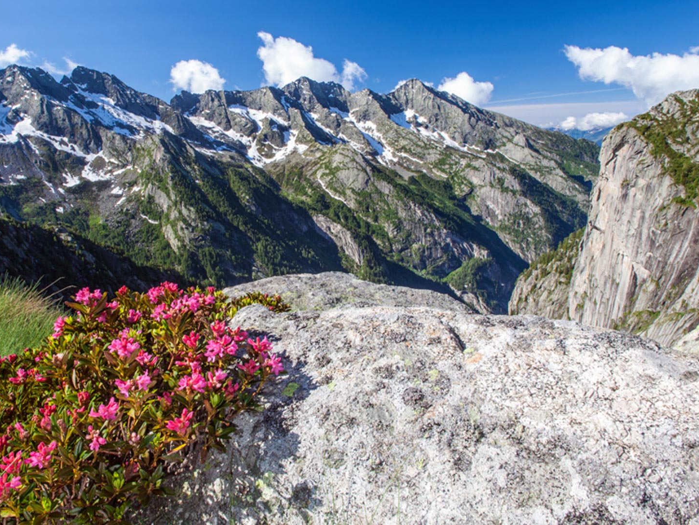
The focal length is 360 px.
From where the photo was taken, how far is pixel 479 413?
3.53m

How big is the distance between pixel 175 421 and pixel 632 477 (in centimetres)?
347

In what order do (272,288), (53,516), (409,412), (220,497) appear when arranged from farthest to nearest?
(272,288)
(409,412)
(220,497)
(53,516)

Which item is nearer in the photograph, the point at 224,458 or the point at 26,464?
the point at 26,464

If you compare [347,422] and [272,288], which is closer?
[347,422]

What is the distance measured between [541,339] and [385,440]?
234cm

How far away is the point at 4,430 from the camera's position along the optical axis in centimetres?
330

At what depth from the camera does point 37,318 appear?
667 cm

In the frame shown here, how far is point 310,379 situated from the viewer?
3973mm

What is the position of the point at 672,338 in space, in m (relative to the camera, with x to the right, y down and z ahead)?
(65.09, 15.56, 77.06)

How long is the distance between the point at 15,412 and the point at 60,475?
1686 millimetres

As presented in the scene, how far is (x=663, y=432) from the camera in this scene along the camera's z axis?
119 inches

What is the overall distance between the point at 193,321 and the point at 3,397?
1930mm

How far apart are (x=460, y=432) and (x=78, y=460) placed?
3.11 metres

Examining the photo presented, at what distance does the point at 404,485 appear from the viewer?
9.68 ft

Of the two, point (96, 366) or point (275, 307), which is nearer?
point (96, 366)

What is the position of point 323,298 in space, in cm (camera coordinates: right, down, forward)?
(-77, 103, 999)

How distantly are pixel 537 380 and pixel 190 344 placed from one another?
11.6 ft

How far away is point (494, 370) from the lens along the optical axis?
396cm

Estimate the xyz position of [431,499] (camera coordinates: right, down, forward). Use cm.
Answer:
(63, 187, 286)

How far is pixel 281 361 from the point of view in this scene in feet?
13.4

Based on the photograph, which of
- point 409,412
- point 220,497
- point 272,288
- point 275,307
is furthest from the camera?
point 272,288

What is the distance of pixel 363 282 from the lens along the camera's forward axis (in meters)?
13.0
